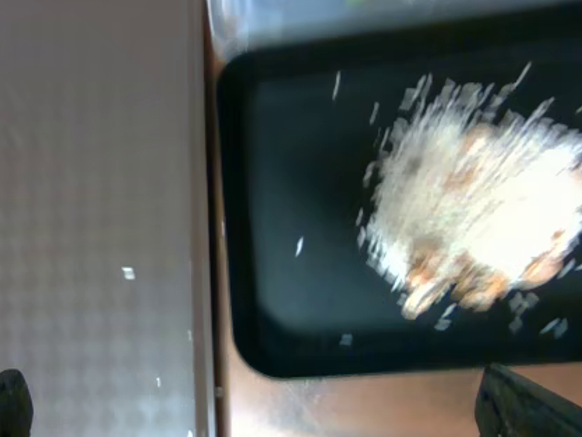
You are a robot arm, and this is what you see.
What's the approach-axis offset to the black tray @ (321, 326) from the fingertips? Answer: 150 mm
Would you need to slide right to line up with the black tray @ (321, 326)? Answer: Yes
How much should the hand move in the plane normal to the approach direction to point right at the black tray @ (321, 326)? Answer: Right by 44 mm / down by 83 mm
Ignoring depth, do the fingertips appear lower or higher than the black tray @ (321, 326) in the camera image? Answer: Lower
